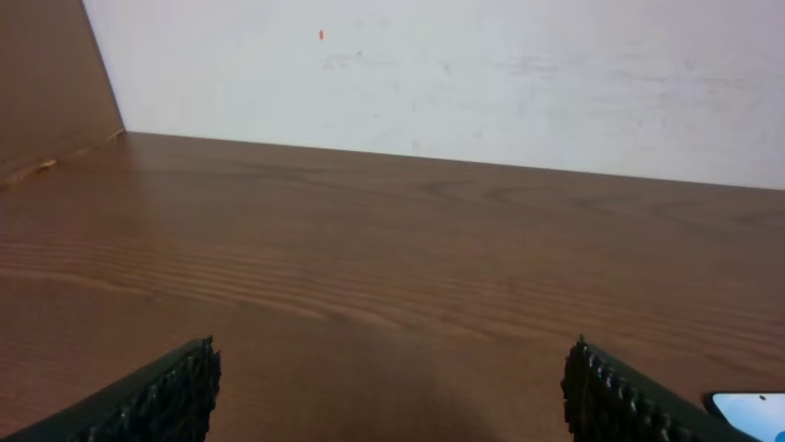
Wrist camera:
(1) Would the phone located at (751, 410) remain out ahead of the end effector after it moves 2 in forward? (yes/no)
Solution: yes
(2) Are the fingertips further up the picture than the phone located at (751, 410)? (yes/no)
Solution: Yes.
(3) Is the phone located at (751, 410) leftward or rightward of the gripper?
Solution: Right, judging by the image.
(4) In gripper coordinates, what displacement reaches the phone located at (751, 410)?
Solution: Go 9.2 in to the right, 6.0 in down and 4.3 in forward.
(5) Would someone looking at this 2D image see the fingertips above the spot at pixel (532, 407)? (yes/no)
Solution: Yes.
